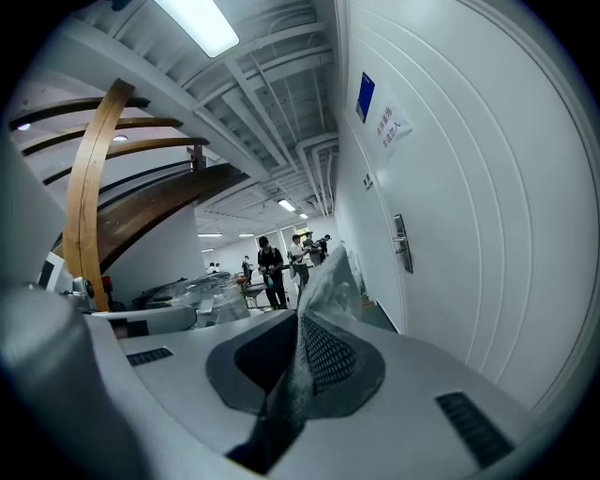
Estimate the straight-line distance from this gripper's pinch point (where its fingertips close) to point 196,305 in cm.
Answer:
97.8

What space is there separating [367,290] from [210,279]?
2.58 metres

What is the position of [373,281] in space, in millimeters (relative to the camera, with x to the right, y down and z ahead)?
(987, 564, 1830)

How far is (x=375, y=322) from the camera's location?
4.676 ft

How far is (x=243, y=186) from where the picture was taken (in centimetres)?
222.7

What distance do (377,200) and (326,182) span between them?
6.910 feet

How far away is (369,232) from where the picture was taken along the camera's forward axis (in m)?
1.45

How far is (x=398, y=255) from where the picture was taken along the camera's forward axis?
826mm

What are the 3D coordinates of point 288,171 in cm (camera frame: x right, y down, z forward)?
(-23.8, -114.8, 217.1)

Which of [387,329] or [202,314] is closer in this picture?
[202,314]

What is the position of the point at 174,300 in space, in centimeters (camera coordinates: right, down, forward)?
(-74.4, 34.3, 62.4)

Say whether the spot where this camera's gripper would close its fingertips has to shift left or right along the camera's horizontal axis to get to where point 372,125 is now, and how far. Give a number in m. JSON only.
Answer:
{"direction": "right", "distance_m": 0.382}

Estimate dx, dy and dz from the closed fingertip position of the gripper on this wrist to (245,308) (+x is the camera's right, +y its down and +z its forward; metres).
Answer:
(-0.526, 0.570, 1.081)

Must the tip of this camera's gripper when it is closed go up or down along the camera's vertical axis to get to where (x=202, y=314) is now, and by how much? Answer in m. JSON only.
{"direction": "down", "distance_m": 0.419}

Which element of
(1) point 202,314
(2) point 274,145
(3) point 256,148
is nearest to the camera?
(1) point 202,314

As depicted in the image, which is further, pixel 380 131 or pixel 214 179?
pixel 214 179

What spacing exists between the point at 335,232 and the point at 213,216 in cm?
353.0

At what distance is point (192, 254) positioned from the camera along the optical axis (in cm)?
209.7

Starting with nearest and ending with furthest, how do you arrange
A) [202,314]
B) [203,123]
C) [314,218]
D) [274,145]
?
1. [202,314]
2. [203,123]
3. [274,145]
4. [314,218]

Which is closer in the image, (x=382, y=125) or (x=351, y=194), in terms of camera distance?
(x=382, y=125)

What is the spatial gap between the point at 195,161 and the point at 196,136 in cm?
212.0

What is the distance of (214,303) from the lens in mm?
851

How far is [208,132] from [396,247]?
5.956 feet

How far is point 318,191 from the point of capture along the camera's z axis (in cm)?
322.4

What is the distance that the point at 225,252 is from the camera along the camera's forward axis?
13.677 ft

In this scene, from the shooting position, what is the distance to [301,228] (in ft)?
15.10

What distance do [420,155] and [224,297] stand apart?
4.598ft
